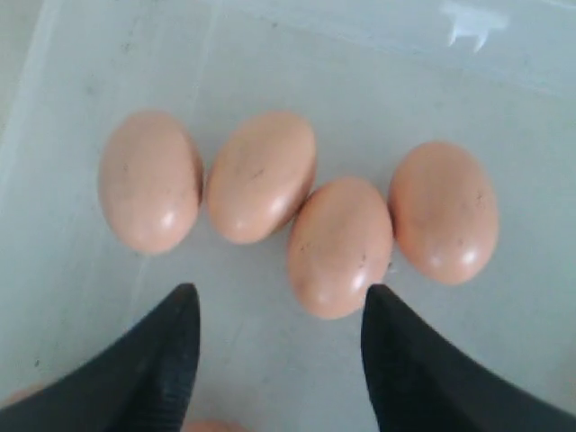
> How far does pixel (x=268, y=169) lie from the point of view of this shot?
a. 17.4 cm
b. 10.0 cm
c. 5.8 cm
a.
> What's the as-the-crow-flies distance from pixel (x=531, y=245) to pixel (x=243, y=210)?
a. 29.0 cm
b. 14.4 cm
b.
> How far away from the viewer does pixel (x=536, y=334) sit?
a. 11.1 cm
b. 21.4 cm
b.
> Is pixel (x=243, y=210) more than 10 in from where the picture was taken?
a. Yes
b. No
b.
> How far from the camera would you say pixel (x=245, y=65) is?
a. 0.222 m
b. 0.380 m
a.
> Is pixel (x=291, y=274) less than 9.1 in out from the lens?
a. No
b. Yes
b.
